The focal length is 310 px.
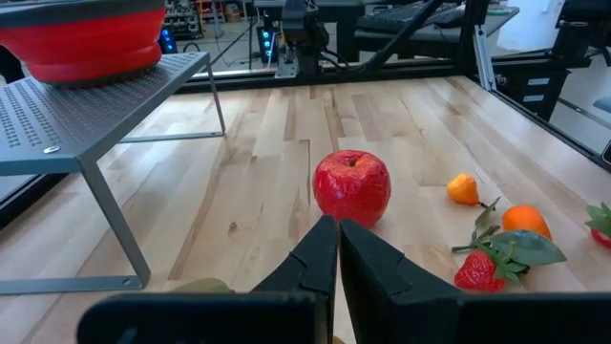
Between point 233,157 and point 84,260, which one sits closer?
point 84,260

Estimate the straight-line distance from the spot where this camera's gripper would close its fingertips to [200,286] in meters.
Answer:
0.187

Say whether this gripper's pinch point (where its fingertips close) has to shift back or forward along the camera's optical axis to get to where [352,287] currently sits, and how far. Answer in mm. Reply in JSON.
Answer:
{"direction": "back", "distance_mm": 26}

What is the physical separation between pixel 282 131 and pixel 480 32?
57.4 cm

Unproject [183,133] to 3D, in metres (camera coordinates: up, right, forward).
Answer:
(0.079, -0.232, 0.573)

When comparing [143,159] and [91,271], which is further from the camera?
[143,159]

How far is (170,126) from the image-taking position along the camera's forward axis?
23.64 inches

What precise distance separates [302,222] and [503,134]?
14.53 inches

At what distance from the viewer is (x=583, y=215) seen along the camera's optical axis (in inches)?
13.23

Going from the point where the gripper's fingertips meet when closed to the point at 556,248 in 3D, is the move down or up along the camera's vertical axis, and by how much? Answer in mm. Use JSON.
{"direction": "down", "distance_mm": 39}

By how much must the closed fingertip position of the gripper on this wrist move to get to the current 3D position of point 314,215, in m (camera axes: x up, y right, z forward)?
(-0.028, -0.003, 0.258)

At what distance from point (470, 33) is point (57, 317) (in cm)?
92.5

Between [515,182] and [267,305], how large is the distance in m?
0.451

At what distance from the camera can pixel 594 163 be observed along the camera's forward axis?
0.413m

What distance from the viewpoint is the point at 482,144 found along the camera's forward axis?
1.550ft

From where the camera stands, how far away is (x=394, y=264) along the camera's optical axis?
70 millimetres

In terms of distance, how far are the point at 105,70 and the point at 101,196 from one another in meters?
0.224

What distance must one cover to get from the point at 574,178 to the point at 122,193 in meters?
0.604

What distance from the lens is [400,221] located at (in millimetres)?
348

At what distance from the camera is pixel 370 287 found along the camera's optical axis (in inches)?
2.72

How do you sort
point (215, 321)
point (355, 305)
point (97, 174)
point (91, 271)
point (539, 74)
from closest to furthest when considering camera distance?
point (215, 321)
point (355, 305)
point (97, 174)
point (91, 271)
point (539, 74)

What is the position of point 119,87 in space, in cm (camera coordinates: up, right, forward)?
(10.2, -21.9, 35.5)

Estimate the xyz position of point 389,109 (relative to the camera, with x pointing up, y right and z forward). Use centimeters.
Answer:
(12.6, 15.6, 59.0)

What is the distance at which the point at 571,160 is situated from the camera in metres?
0.425

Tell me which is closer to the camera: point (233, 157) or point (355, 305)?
point (355, 305)

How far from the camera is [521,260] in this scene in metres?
0.236

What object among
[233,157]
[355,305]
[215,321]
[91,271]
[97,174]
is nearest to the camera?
[215,321]
